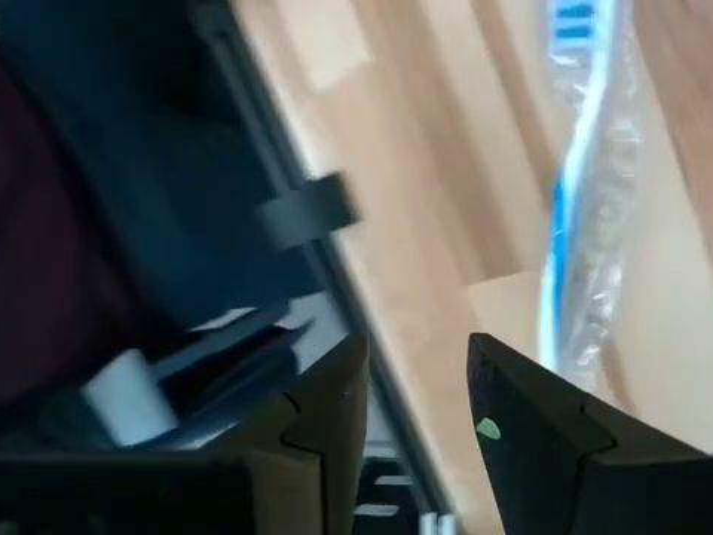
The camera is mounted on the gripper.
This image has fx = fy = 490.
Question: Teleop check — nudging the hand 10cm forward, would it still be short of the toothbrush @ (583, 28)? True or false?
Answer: False.

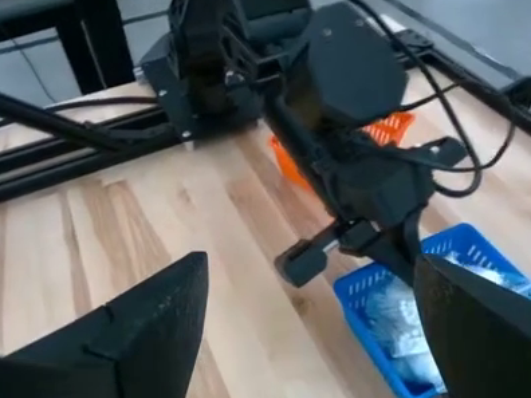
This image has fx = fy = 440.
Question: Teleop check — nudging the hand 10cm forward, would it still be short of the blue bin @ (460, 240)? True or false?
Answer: True.

